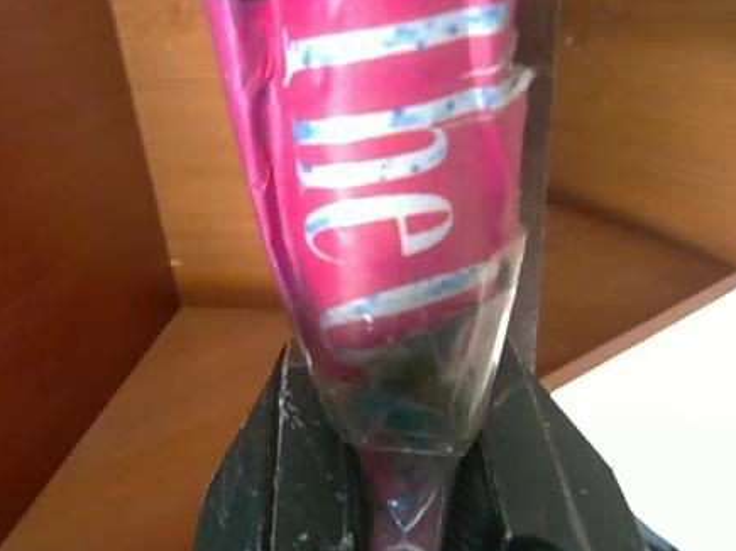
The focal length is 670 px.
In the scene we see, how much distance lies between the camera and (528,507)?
6.2cm

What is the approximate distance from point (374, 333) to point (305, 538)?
20 mm

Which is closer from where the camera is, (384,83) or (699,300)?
(384,83)

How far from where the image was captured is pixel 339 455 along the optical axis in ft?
0.216

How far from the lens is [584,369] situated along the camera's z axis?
0.233m

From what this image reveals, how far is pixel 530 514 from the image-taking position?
6.1 cm

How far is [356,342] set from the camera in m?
0.062

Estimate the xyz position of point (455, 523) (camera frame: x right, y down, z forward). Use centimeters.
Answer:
(0.9, 2.6, 6.9)

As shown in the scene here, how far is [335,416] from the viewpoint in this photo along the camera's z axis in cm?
6.7

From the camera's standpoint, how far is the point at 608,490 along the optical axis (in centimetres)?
6.5

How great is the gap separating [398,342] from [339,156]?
1.8 centimetres

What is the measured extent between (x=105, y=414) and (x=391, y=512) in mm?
204

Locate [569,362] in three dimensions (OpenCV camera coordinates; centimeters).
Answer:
(6.7, 2.9, 22.8)

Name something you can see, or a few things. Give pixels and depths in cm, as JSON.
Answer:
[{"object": "book", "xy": [396, 210], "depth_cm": 5.9}]

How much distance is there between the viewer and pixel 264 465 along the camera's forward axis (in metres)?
0.066

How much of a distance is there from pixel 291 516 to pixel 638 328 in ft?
0.696
